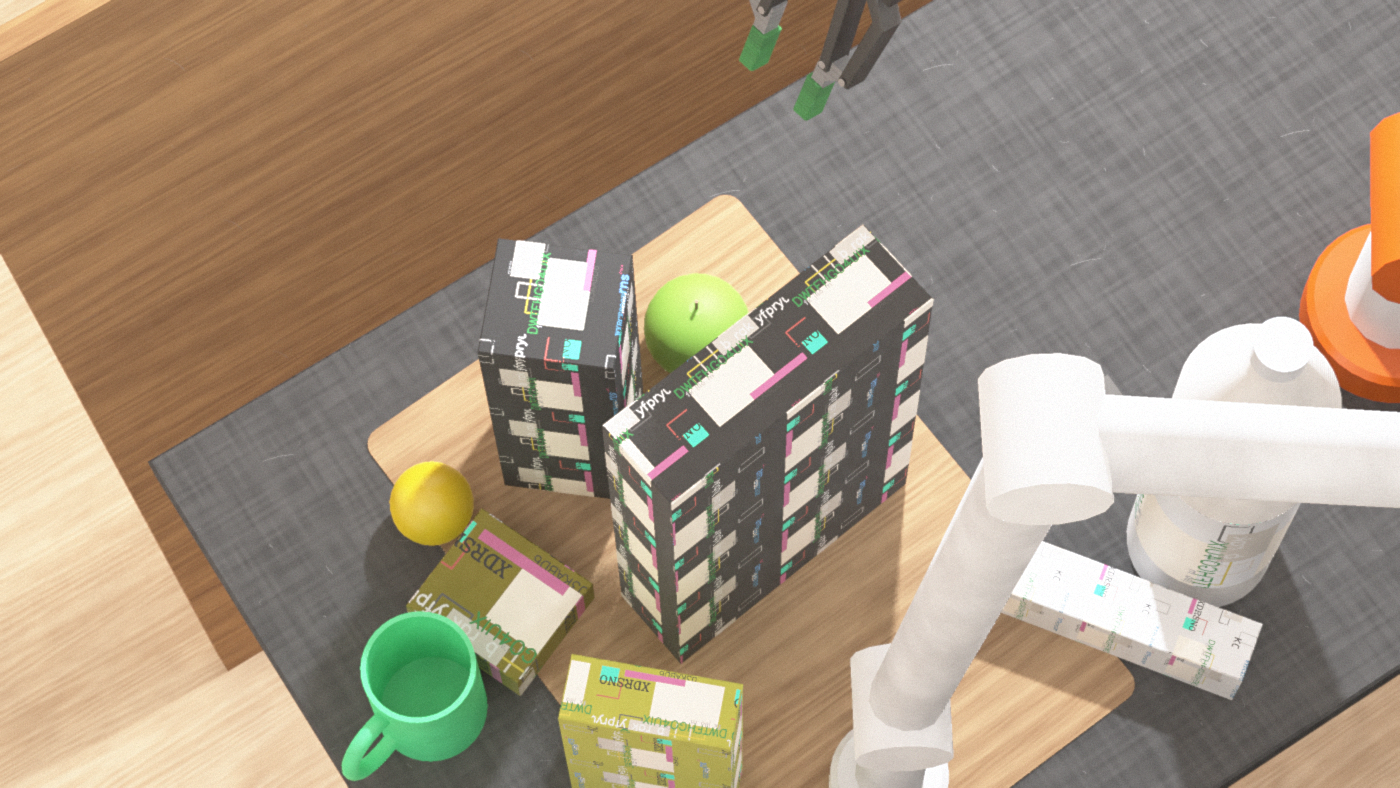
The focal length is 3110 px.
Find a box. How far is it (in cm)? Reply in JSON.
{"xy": [649, 727], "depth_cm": 165.8}
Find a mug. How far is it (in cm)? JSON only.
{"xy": [418, 693], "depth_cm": 185.0}
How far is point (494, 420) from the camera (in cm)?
179.6
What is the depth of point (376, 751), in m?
1.82
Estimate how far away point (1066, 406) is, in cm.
126.8
